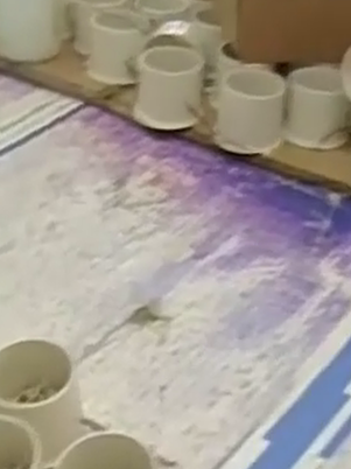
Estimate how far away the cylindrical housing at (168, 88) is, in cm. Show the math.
Edges: (168, 45), (168, 130)
Physical size ≈ 7.0 cm
Size in pixels = 130 - 45 = 85 px
Focal length ≈ 880 px
Distance = focal length × physical size / size in pixels = 880 × 7.0 / 85 = 72.5 cm
